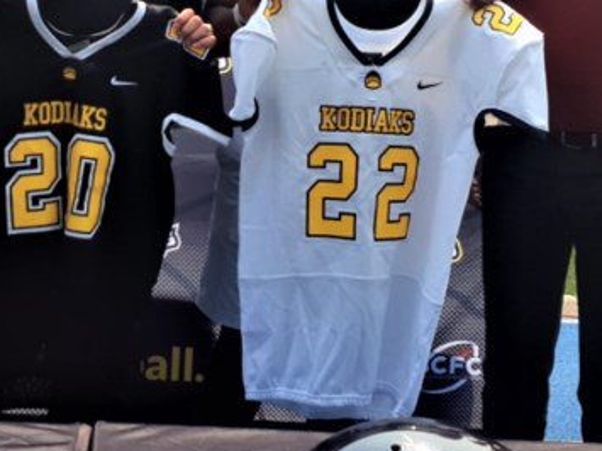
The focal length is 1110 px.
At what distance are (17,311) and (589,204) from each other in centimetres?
149

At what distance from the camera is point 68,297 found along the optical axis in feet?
9.54

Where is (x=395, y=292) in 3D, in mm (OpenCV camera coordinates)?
(245, 173, 3024)

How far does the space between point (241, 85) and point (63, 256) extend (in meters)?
0.67

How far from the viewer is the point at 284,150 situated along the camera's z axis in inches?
113

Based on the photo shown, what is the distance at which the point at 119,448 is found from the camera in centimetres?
184

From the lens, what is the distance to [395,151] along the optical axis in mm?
2888

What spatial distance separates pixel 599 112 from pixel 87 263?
1346 mm

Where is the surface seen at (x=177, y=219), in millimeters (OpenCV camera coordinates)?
(-439, -20, 3925)

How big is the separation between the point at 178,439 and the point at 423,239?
1252 millimetres

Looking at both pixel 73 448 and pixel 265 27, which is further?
pixel 265 27

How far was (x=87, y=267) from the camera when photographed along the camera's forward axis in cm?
288

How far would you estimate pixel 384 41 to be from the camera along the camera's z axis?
2.81 meters

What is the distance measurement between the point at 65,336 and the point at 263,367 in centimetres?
53

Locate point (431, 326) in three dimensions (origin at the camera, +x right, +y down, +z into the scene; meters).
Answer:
(0.33, 0.26, 2.99)

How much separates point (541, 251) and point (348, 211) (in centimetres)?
50

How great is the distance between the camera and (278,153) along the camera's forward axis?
2889 millimetres

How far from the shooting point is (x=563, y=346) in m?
5.16

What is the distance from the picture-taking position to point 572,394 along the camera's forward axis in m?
4.74
